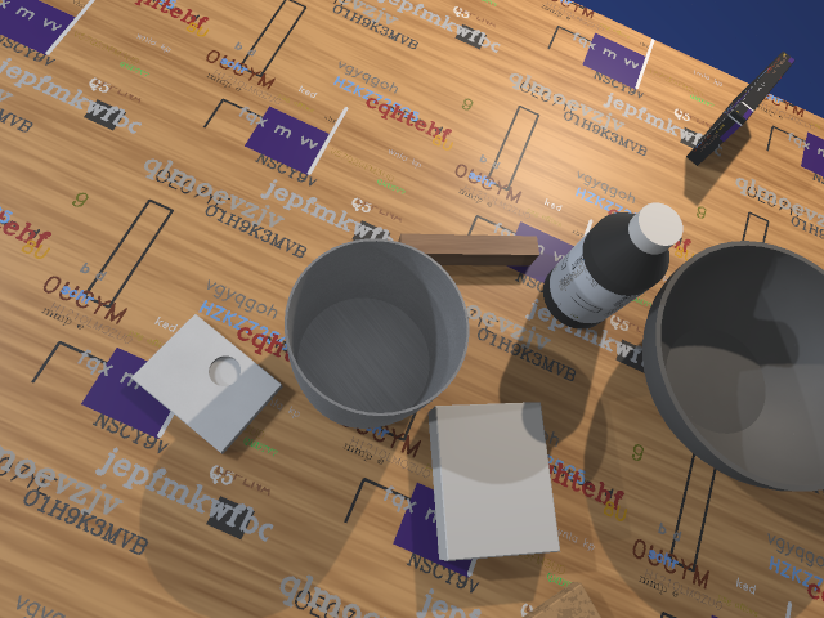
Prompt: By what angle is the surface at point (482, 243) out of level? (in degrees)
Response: 0

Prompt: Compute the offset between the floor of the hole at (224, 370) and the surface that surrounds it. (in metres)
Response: 0.003

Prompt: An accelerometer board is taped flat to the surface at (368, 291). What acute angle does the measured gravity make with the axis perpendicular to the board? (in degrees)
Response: 83

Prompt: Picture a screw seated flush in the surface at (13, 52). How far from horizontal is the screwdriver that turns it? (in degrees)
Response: 90

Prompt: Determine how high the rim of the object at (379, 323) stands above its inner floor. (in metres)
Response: 0.088

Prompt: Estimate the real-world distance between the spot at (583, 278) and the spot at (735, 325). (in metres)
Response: 0.164

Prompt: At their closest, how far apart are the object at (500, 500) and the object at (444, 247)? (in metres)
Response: 0.117

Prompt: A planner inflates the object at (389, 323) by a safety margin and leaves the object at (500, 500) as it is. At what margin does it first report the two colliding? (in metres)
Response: 0.008

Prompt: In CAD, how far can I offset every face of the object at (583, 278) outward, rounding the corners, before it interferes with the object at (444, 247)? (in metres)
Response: 0.016

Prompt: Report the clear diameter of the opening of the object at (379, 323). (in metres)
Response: 0.109

